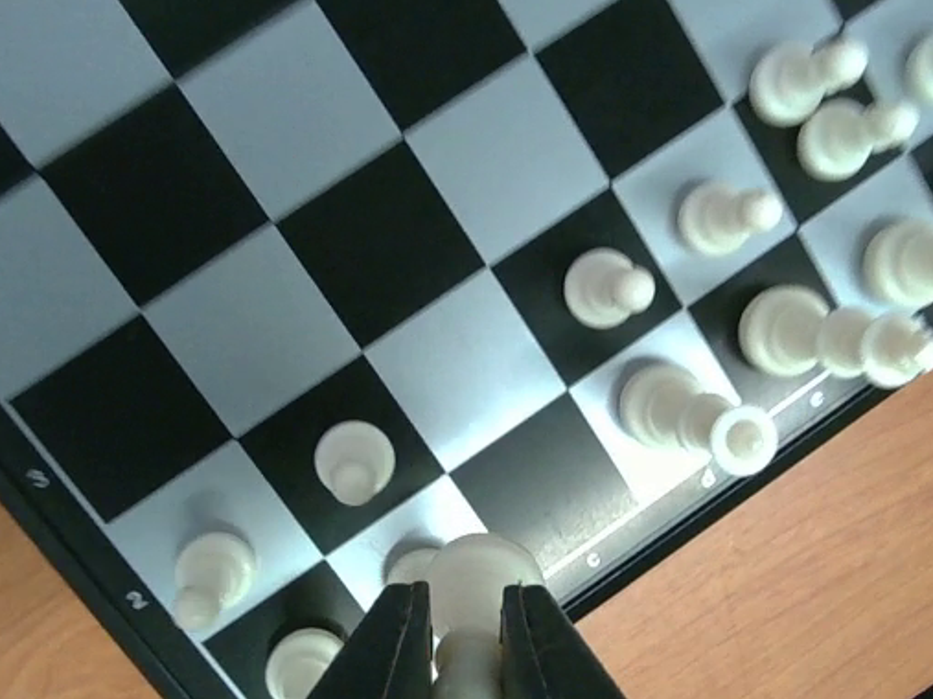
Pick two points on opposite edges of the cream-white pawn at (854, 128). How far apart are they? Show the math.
True size ~ 2.2 cm
Edges: (800, 163), (898, 101)
Apparent size = sqrt((898 - 800)**2 + (163 - 101)**2) = 116 px
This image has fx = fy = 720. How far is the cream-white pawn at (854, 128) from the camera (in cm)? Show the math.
Depth = focal length * true size / apparent size = 720 * 2.2 / 116 = 13.7 cm
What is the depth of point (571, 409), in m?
0.16
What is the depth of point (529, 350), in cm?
15.4
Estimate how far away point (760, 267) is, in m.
0.16
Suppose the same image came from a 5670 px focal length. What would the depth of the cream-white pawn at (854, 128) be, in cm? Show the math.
Depth = focal length * true size / apparent size = 5670 * 2.2 / 116 = 107.5 cm
